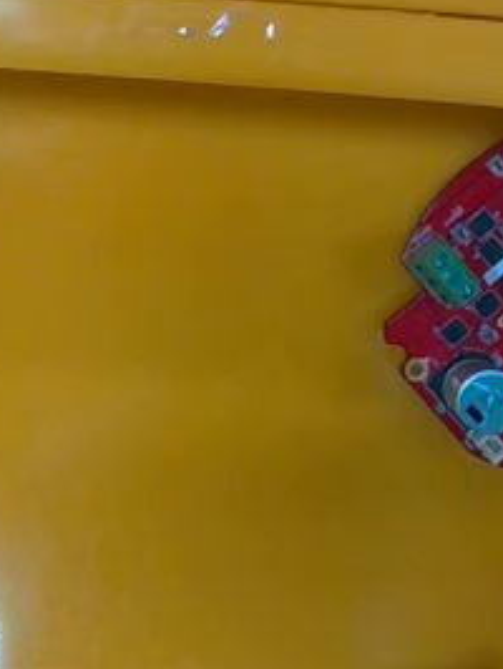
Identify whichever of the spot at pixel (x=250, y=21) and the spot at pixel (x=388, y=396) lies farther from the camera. spot at pixel (x=388, y=396)
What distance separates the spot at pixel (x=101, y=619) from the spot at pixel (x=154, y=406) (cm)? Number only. 6.9
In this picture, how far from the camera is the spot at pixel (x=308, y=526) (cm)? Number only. 28.7
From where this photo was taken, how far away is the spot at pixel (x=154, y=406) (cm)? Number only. 26.8
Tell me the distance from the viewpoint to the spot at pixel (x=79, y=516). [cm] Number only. 27.6
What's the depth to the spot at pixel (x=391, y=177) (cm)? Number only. 25.7
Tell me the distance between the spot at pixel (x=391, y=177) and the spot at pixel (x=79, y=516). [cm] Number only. 12.5
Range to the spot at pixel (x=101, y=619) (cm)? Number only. 28.8
